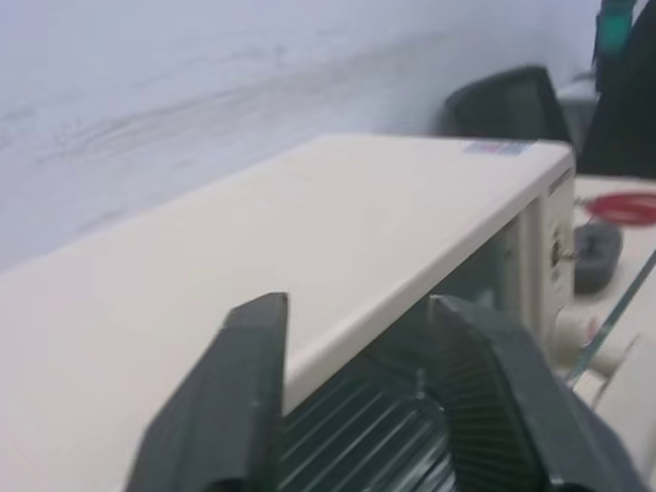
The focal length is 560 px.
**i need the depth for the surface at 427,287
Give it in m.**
0.213

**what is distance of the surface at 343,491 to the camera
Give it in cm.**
28.7

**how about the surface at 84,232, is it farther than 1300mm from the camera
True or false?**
False.

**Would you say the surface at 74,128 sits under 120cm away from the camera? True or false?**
True.

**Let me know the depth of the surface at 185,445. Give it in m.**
0.060

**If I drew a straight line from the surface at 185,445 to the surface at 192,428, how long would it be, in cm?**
0.2

